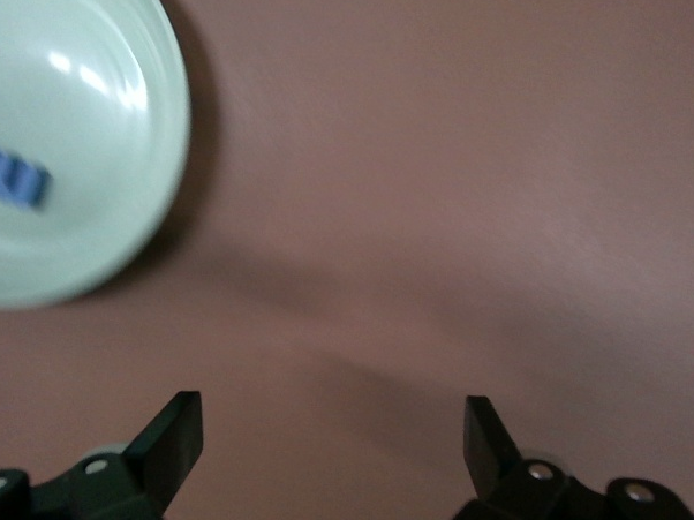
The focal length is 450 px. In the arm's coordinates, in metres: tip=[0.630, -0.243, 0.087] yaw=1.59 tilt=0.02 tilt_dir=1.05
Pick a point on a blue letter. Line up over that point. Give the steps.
Blue letter: pixel (15, 179)
Going straight down, the gripper lands at: (341, 341)
Error right in the picture ≈ -0.168 m
Error up in the picture ≈ 0.094 m
Picture right, in the arm's axes = (cos(yaw), sin(yaw)) = (cos(1.59), sin(1.59)) = (-0.019, 1.000)
Picture up, in the arm's axes = (-sin(yaw), cos(yaw)) = (-1.000, -0.019)
Move = error right * picture right + error up * picture up = -0.168 * (-0.019, 1.000) + 0.094 * (-1.000, -0.019) = (-0.091, -0.170) m
Target = tip + move = (0.630, -0.243) + (-0.091, -0.170) = (0.539, -0.413) m
Length of the move = sqrt((-0.091)^2 + (-0.170)^2) = 0.193 m
Lined up to begin with (within 0.02 m)? 0.193 >= 0.02, so no
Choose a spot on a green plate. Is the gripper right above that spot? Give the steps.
Green plate: pixel (129, 174)
Going straight down, the gripper lands at: (341, 341)
Error right in the picture ≈ -0.108 m
Error up in the picture ≈ 0.096 m
Picture right, in the arm's axes = (cos(yaw), sin(yaw)) = (cos(1.59), sin(1.59)) = (-0.019, 1.000)
Picture up, in the arm's axes = (-sin(yaw), cos(yaw)) = (-1.000, -0.019)
Move = error right * picture right + error up * picture up = -0.108 * (-0.019, 1.000) + 0.096 * (-1.000, -0.019) = (-0.094, -0.110) m
Target = tip + move = (0.630, -0.243) + (-0.094, -0.110) = (0.536, -0.353) m
Length of the move = sqrt((-0.094)^2 + (-0.110)^2) = 0.145 m
Lined up (within 0.02 m)? 0.145 >= 0.02, so no
